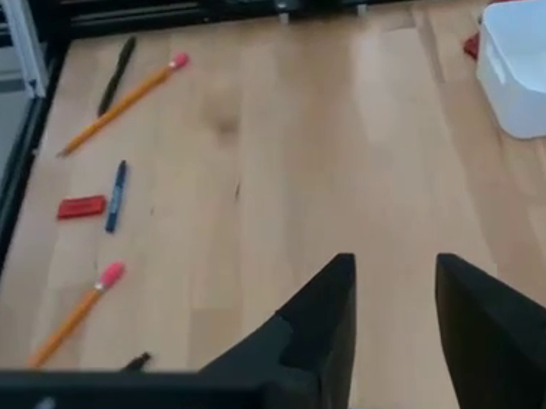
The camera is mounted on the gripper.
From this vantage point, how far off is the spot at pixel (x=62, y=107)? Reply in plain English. Approximately 62.1 cm.
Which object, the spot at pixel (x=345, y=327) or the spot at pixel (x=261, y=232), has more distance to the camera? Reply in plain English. The spot at pixel (x=261, y=232), I'd say.
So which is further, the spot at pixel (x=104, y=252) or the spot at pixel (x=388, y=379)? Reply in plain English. The spot at pixel (x=104, y=252), by depth.
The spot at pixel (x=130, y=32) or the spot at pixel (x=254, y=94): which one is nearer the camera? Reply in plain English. The spot at pixel (x=254, y=94) is closer to the camera.
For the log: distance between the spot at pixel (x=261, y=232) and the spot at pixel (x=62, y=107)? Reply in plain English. ~32.3 cm
